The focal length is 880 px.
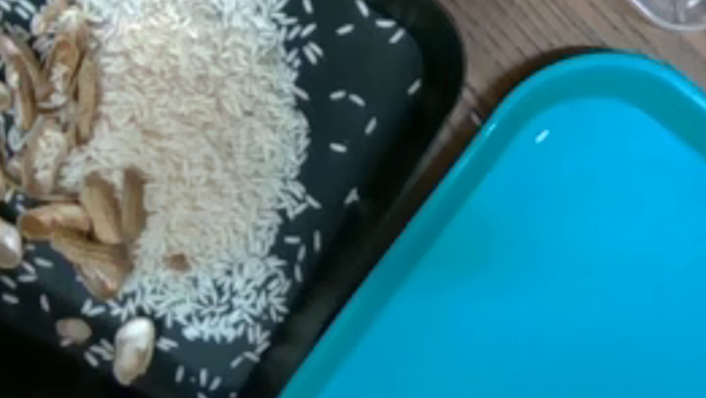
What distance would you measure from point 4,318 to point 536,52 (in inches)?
8.53

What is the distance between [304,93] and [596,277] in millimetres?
127

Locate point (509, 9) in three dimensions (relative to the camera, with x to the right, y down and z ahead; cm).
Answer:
(5.6, -6.6, 31.4)

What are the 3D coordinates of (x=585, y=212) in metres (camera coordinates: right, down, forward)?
(0.086, 0.005, 0.320)

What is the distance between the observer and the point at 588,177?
31.8 cm

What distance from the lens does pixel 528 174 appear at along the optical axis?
318mm

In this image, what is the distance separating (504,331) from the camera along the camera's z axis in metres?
0.33

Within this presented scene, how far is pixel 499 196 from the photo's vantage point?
12.59 inches

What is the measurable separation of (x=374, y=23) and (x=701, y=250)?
14.7 centimetres

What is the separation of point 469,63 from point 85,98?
0.13m

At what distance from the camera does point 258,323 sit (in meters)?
0.33

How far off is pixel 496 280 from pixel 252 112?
10.7 cm

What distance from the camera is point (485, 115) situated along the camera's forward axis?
12.56 inches

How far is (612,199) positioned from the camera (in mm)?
319

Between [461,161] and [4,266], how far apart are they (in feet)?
0.56

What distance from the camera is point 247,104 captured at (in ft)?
1.03

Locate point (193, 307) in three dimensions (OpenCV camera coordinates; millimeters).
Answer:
(-58, 40, 326)

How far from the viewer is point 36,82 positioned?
0.31m
